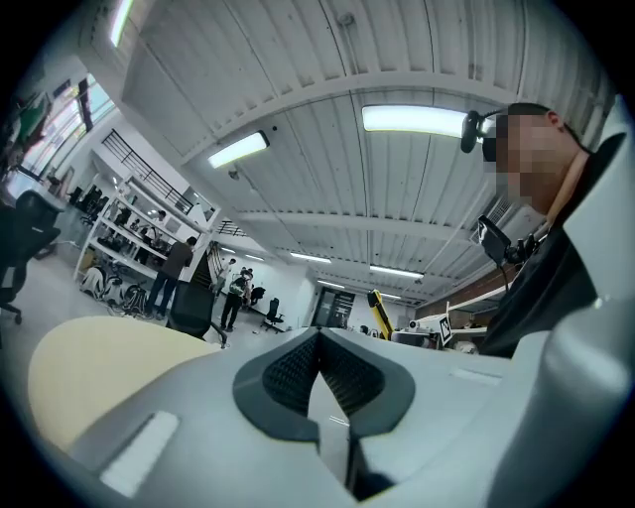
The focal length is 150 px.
[request] Is the spot at pixel (335, 250) less than 6m out from the lens? Write 1 for yes and 0 for no.
[reply] 1
[request] State how much farther from the camera the spot at pixel (341, 229) is than the spot at pixel (390, 191). (Unit: meters)
[reply] ~1.24m.
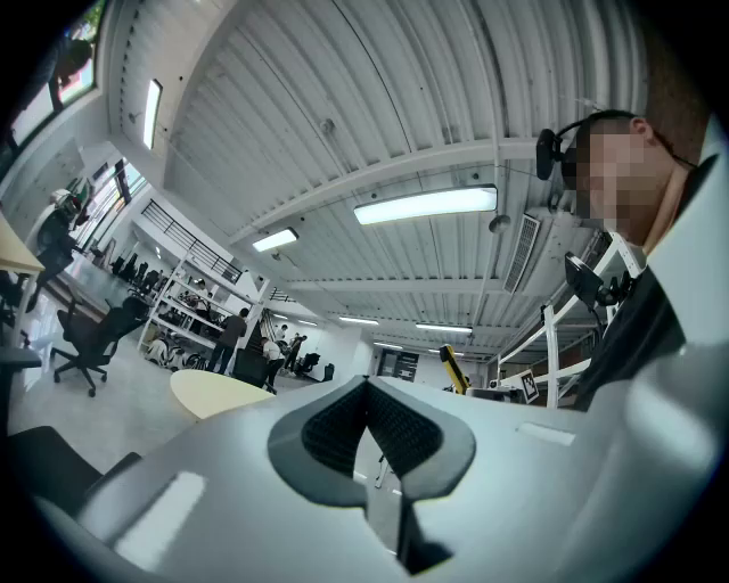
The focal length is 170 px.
[request] Is the knife at (452, 368) less than 0.5m out from the lens? Write 1 for yes and 0 for no.
[reply] 1
[request] State how much farther from the camera the spot at pixel (255, 347) is than the spot at pixel (316, 162). (Unit: meters)
[reply] ~4.84m.
